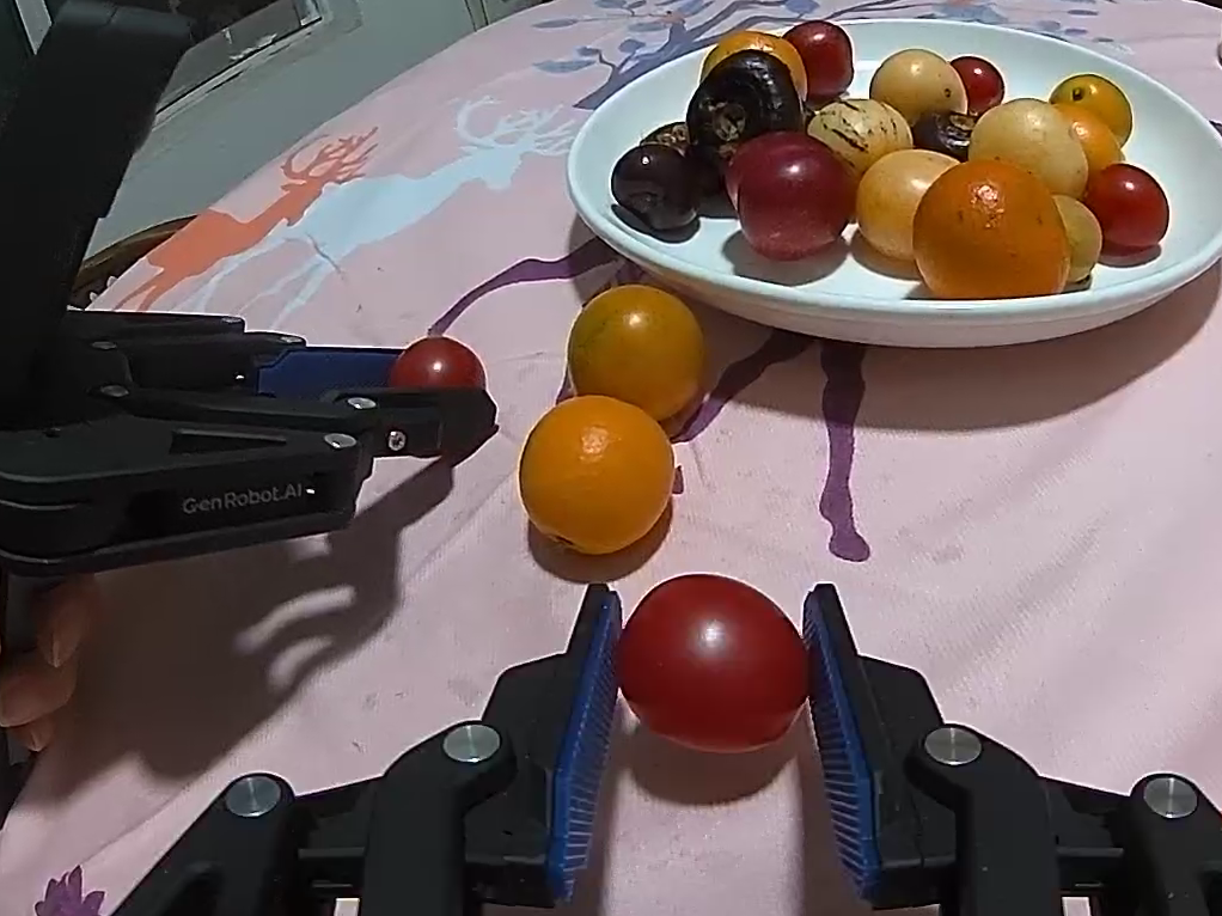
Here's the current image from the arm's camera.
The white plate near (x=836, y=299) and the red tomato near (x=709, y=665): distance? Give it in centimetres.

9.8

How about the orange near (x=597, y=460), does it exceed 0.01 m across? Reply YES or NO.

YES

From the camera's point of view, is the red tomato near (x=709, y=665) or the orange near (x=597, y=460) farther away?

orange

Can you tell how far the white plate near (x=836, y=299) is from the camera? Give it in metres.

0.173

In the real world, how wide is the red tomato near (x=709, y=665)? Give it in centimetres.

3.0

